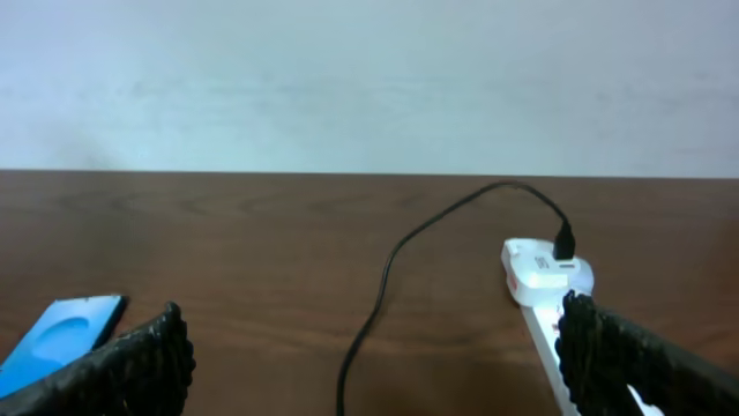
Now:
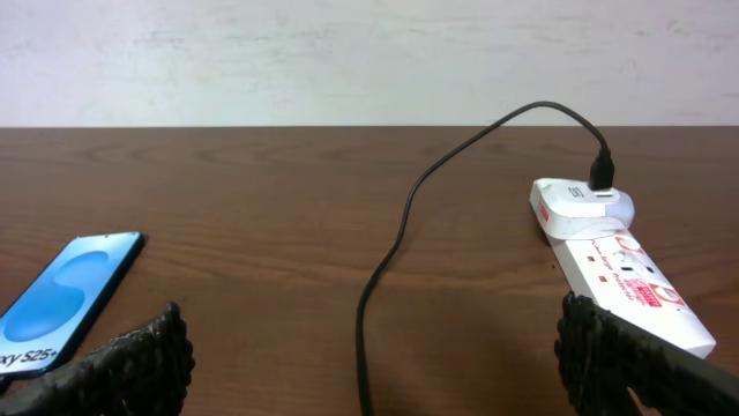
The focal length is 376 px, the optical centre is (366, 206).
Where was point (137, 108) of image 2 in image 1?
[122, 152]
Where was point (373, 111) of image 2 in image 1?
[355, 160]
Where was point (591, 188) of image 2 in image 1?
[555, 258]
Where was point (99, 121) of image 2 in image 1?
[83, 164]
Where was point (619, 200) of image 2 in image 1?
[580, 270]
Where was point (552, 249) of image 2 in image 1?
[521, 312]
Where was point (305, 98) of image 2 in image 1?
[289, 147]
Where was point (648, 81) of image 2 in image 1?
[612, 137]
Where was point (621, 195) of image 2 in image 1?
[582, 265]
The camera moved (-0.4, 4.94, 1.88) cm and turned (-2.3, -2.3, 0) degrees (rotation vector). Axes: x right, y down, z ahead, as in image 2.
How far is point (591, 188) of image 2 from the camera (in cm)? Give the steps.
Match in image 1: (555, 258)
Lens distortion: small
With the camera's turn undone = (555, 258) rotated by (2.3, 2.3, 0) degrees = (573, 244)
Shift in y = 244 − 188 = 56 px
Pixels from centre = 244 − 206 = 38 px
Depth = (focal length × move down − pixels from centre × move ahead) ÷ shift = (376 × 4.94 − 38 × 1.88) ÷ 56 = (1857.44 − 71.44) ÷ 56 = 1786 ÷ 56 = 31.9 cm
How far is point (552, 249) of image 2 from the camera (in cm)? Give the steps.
Match in image 1: (521, 312)
Lens distortion: small
With the camera's turn undone = (521, 312) rotated by (2.3, 2.3, 0) degrees = (537, 298)
Shift in y = 298 − 249 = 49 px
Pixels from centre = 298 − 206 = 92 px
Depth = (focal length × move down − pixels from centre × move ahead) ÷ shift = (376 × 4.94 − 92 × 1.88) ÷ 49 = (1857.44 − 172.96) ÷ 49 = 1684.48 ÷ 49 = 34.4 cm
